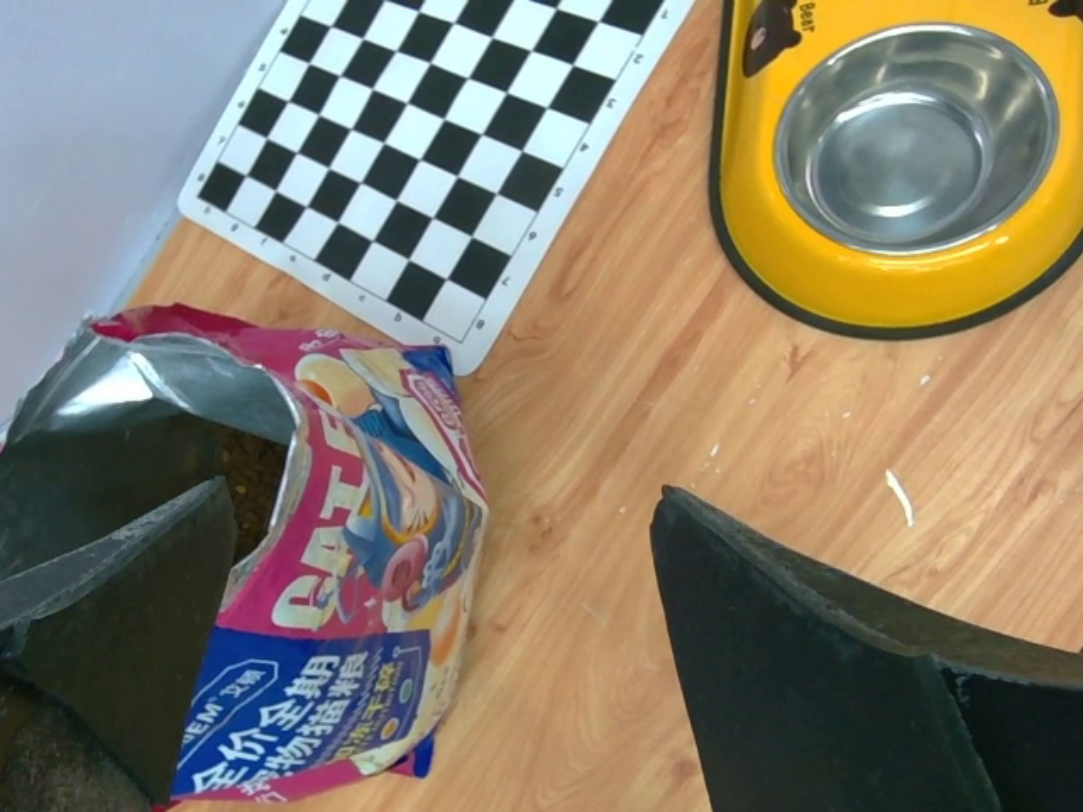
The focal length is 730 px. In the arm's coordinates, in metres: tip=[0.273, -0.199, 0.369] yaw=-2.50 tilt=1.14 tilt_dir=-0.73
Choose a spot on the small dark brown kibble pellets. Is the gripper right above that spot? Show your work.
Small dark brown kibble pellets: pixel (256, 474)
Spot straight below the gripper: (655, 547)
Offset right in the picture ≈ -0.235 m
Offset up in the picture ≈ 0.042 m
Picture right, in the arm's axes = (cos(yaw), sin(yaw)) = (cos(-2.50), sin(-2.50)) = (-0.801, -0.598)
Picture up, in the arm's axes = (-sin(yaw), cos(yaw)) = (0.598, -0.801)
Move = offset right · picture right + offset up · picture up = -0.235 · (-0.801, -0.598) + 0.042 · (0.598, -0.801) = (0.213, 0.107) m
New position = tip + move = (0.273, -0.199) + (0.213, 0.107) = (0.486, -0.092) m
Distance to move = √(0.213² + 0.107²) = 0.238 m
Lined up (within 0.02 m)? 0.238 ≥ 0.02, so no
